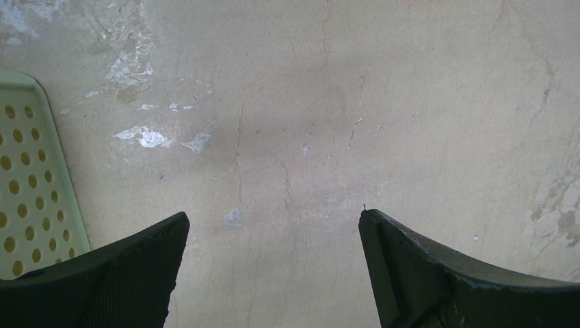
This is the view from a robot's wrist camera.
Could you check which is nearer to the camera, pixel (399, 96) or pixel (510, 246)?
pixel (399, 96)
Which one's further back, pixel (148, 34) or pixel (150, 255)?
pixel (148, 34)
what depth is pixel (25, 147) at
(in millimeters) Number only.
184
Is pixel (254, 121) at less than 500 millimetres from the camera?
yes
